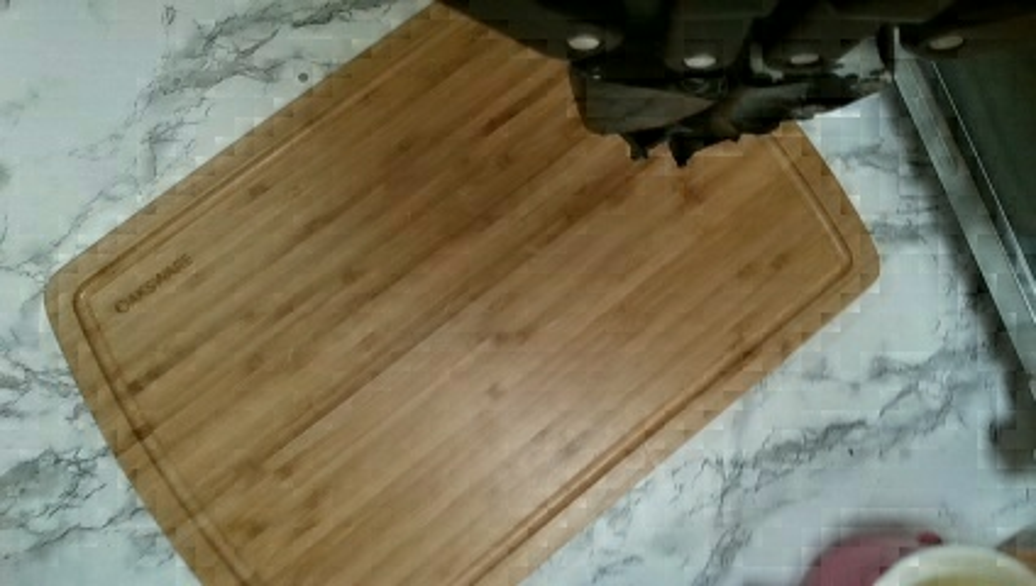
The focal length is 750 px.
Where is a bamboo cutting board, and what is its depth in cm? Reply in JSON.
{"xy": [419, 323], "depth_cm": 42.5}
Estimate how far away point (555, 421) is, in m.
0.42
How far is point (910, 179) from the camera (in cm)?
46.6
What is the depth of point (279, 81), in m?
0.47
